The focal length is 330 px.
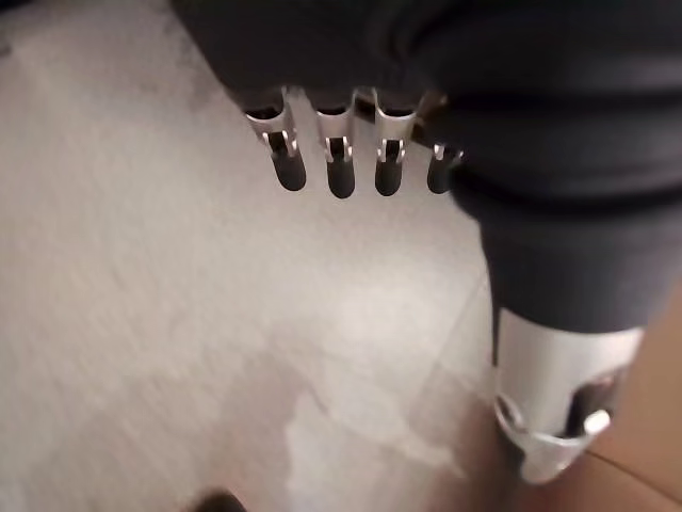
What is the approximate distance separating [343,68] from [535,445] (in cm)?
14.4

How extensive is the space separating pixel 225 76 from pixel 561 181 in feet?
0.26

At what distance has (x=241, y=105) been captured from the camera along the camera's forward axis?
10.1cm

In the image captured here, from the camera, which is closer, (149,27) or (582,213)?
(582,213)

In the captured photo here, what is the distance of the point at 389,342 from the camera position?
1.440 ft

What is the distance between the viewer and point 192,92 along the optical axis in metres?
0.57

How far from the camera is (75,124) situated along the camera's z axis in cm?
52.3

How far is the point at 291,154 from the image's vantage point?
0.14m

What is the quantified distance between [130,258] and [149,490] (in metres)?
0.28

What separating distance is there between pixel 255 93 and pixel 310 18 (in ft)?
0.12

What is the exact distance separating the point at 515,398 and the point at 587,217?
0.08 m

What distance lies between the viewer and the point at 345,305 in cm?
45.3

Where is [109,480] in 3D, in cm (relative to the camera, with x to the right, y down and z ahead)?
(-24.9, 21.4, 34.7)

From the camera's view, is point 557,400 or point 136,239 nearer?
point 557,400

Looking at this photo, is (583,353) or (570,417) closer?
(583,353)

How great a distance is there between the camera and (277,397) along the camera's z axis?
39.7 centimetres

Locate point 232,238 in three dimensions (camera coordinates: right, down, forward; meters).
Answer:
(-0.164, -0.052, 0.474)

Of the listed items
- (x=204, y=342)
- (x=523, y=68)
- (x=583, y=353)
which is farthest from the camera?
(x=204, y=342)

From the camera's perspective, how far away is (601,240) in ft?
0.21

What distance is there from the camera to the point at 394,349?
43.7cm

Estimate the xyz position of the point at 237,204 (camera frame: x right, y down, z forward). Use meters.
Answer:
(-0.166, -0.106, 0.497)

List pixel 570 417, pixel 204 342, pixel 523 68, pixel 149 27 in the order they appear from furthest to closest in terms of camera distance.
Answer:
pixel 149 27 > pixel 204 342 > pixel 570 417 > pixel 523 68

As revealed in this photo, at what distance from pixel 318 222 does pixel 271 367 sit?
218 millimetres
